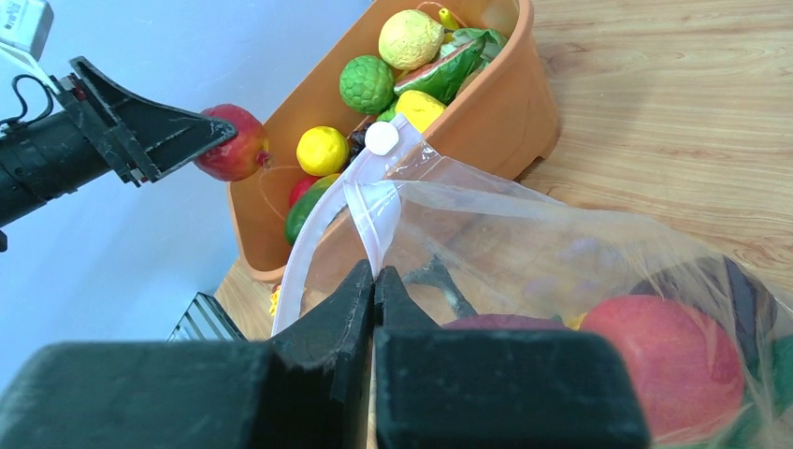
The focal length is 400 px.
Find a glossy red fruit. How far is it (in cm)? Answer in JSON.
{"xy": [232, 161], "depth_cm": 37.5}
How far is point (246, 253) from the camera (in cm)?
42.6
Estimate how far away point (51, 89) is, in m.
0.305
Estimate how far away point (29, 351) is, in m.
0.649
